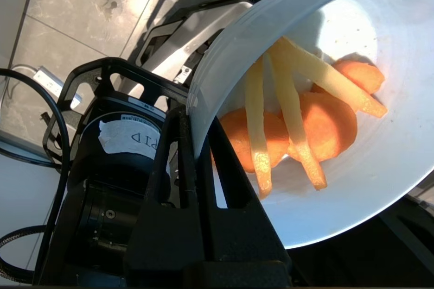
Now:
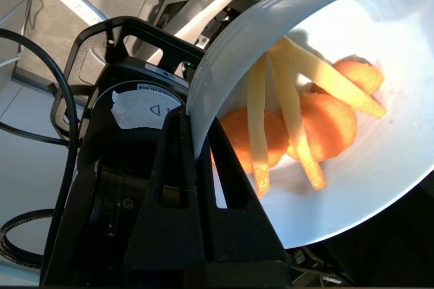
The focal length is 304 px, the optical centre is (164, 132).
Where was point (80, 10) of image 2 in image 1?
[51, 87]
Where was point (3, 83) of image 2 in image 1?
out of view
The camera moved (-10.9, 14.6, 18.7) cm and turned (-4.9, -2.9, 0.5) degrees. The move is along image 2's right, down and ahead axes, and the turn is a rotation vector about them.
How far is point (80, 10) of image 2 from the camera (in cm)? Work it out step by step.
Match in image 1: (51, 87)
Lens distortion: small
Corrected for the turn = (51, 87) rotated by (4.9, 2.9, -0.5) degrees = (66, 62)
Shift in y = 62 - 10 = 52 px
Pixels from centre = 62 - 132 = -70 px
Depth = (focal length * move down - pixels from centre * move ahead) / shift = (304 * 14.6 - (-70) * 18.7) / 52 = (4438.4 - (-1309)) / 52 = 5747.4 / 52 = 110.5 cm
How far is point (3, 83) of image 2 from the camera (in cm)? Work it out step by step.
Match in image 1: out of view, so can't triangulate
Estimated depth ~ 114.6 cm
